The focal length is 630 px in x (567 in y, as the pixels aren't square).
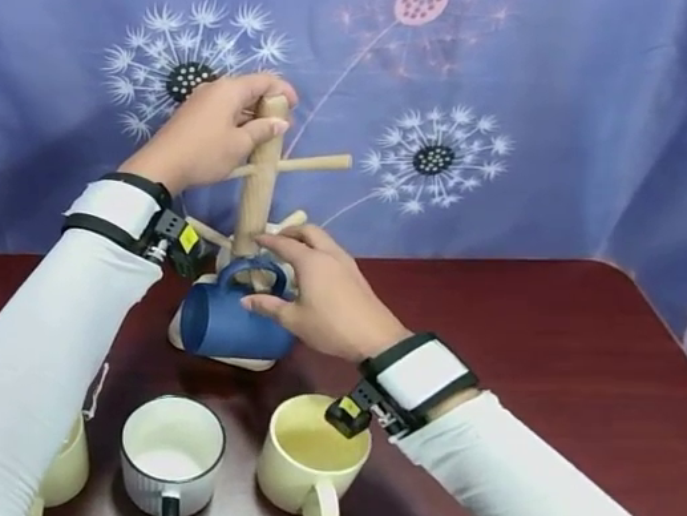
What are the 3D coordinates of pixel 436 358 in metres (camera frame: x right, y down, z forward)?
(0.059, 0.074, 0.457)

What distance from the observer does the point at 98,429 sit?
0.565 m

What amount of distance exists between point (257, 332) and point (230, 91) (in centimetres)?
25.5

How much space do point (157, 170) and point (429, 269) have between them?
22.66 inches

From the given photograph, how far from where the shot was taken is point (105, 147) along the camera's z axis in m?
0.627

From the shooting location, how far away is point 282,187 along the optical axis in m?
0.740

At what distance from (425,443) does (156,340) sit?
0.318 m

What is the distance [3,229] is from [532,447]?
58.6 centimetres

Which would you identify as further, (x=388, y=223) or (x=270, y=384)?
(x=388, y=223)

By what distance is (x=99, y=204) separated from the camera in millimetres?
388

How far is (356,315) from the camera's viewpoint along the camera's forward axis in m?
0.477

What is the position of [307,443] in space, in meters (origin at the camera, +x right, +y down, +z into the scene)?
(-0.029, 0.179, 0.562)

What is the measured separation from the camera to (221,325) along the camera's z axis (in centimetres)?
57.6

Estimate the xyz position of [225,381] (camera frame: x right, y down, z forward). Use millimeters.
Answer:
(-116, 142, 649)

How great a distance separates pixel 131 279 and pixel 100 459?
26.8 cm

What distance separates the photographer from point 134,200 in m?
0.388

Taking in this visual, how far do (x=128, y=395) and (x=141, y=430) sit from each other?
10.7 cm

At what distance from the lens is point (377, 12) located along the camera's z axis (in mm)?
604

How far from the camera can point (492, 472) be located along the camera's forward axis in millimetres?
435
